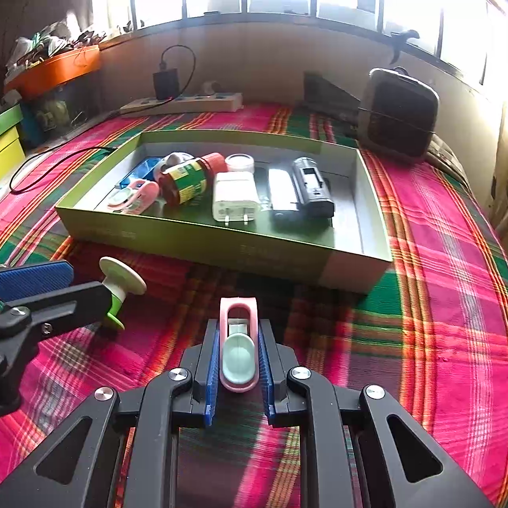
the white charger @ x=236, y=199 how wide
I'd put it at 1.3 inches.
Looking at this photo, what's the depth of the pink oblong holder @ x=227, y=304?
4.6 inches or so.
